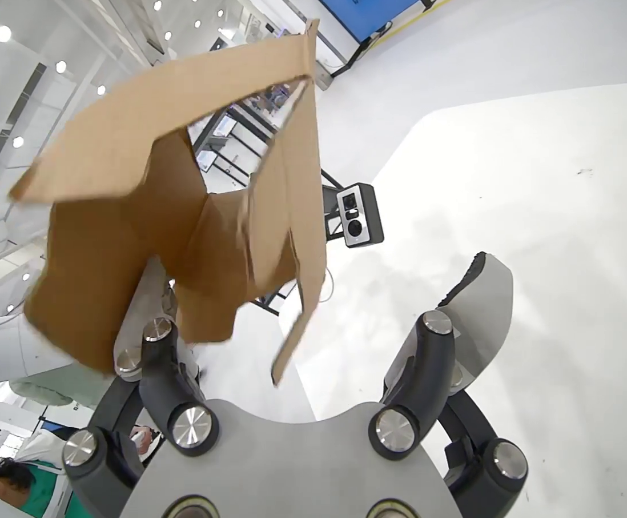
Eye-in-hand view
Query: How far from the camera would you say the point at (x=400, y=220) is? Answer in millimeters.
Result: 512 millimeters, roughly.
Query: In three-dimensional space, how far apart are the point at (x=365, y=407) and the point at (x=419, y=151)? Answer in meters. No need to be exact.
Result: Roughly 0.60 meters in a straight line.
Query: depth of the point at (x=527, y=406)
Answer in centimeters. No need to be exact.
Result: Somewhere near 25 centimeters.
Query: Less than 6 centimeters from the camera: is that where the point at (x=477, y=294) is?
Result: Nope.
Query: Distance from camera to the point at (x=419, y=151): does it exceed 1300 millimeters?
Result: Nope.
